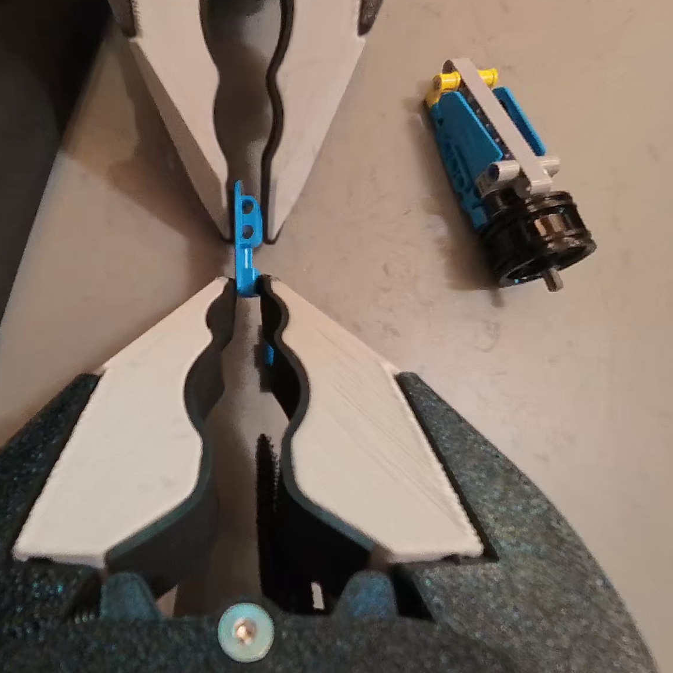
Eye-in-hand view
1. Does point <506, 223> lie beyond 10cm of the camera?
yes
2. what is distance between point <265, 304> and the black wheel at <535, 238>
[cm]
9.6
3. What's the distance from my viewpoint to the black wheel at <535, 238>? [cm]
16.8
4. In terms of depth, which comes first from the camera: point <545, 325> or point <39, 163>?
point <39, 163>
